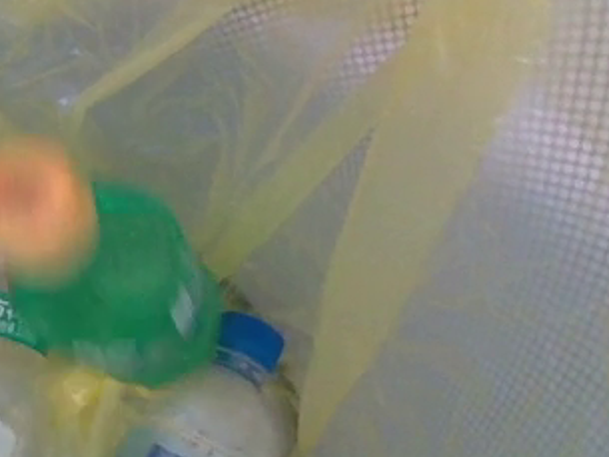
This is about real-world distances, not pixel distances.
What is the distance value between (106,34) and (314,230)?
107 millimetres

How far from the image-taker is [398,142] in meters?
0.213

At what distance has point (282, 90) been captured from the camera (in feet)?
0.726

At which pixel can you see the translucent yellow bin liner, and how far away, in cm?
[440, 144], 20.2 cm

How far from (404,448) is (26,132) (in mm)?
166

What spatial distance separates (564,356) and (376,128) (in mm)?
74

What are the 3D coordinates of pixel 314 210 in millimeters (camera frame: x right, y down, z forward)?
(3, -6, 273)

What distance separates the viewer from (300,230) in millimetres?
291

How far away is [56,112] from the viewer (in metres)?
0.246

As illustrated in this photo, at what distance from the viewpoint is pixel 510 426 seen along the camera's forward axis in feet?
0.722

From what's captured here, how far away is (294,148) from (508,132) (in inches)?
2.96

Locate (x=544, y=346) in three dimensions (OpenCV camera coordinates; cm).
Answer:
(5.9, 2.9, 20.2)

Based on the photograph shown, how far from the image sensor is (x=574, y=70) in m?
0.164

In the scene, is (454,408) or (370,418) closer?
(454,408)

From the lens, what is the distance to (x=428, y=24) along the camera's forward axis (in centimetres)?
17.9

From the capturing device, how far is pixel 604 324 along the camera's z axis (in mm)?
183

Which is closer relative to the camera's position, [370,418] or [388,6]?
[388,6]

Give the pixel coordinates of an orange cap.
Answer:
[30, 202]

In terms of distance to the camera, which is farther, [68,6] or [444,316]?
[444,316]
